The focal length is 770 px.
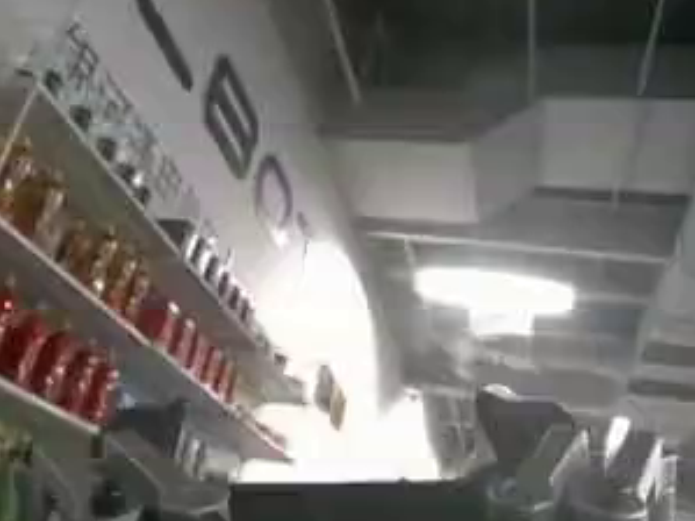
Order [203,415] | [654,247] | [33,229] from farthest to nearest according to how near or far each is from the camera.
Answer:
[654,247] → [203,415] → [33,229]

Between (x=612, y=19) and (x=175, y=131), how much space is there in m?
2.312

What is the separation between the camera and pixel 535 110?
4.007m

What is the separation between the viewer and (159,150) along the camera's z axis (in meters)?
2.982

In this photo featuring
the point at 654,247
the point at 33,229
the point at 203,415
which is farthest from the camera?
the point at 654,247

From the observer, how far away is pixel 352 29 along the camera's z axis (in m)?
4.456

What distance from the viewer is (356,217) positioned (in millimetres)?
5504

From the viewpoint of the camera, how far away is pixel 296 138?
4.362 meters

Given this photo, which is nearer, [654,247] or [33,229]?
[33,229]

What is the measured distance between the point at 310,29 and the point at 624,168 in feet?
6.149

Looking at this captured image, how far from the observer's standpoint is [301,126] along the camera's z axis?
442.2 centimetres

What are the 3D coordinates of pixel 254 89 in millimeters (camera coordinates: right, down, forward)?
(-463, -841, 3749)

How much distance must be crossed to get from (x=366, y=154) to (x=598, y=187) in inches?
52.91

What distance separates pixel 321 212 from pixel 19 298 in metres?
3.084

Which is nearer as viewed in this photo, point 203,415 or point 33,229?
point 33,229

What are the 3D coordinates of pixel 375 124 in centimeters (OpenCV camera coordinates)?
(15.7, -80.1, 453.4)

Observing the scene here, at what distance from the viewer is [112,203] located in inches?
84.21

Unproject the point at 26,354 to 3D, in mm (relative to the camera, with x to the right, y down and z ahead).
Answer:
(-847, 248, 1989)

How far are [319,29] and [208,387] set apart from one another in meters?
2.407

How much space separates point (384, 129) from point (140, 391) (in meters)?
2.312

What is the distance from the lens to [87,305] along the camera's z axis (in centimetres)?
208.9

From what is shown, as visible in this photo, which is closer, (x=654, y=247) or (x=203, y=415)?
(x=203, y=415)

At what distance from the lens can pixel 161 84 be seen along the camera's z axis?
2.933 metres
